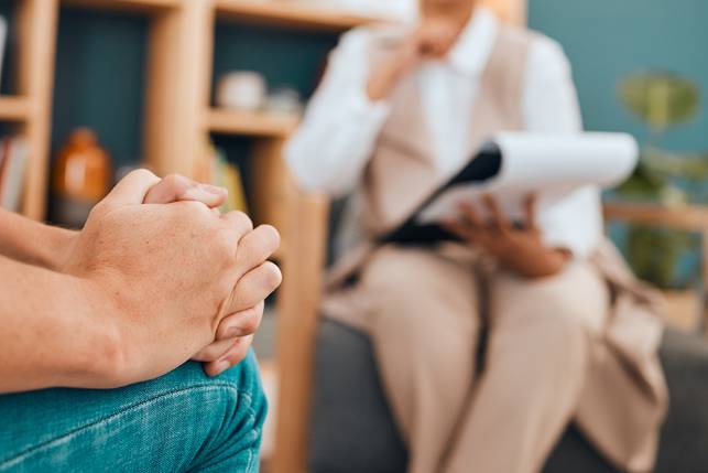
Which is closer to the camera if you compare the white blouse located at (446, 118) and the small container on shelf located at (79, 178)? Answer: The white blouse.
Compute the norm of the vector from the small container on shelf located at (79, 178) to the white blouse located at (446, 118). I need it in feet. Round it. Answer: Approximately 2 feet.
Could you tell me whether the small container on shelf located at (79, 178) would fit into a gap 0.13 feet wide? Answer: No.
